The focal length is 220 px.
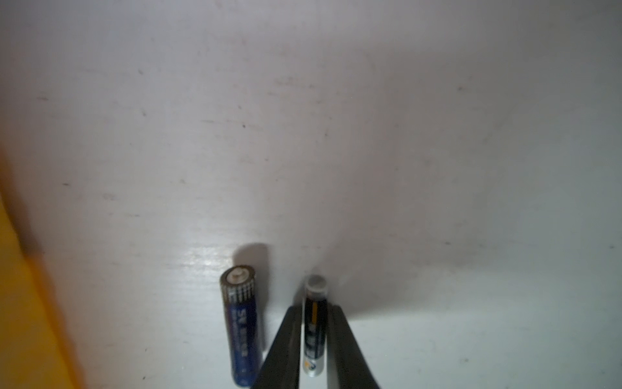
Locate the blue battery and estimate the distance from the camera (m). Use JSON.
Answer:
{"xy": [240, 323], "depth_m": 0.082}

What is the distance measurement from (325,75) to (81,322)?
136mm

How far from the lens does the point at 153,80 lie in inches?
2.63

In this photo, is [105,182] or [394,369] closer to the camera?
[105,182]

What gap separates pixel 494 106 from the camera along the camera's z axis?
0.072 m

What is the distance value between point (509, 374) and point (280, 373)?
0.123 meters

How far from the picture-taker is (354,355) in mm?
66

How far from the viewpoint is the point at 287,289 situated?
0.302 ft

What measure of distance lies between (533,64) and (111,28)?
5.05 inches

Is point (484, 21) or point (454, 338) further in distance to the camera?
point (454, 338)

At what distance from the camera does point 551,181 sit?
0.260 ft

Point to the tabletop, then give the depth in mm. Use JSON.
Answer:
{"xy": [337, 135], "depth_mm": 74}

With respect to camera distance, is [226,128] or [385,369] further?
[385,369]

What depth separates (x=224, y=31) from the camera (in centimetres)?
6.4

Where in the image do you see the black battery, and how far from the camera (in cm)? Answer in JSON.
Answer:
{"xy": [315, 323], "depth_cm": 8.7}

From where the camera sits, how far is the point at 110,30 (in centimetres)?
6.3

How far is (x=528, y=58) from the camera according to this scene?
0.223ft

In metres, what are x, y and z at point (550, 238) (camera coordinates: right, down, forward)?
(0.096, 0.017, 0.086)

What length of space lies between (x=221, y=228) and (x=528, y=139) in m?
0.113

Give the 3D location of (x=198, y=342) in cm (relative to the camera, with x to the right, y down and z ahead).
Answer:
(-5.0, 6.3, 9.8)
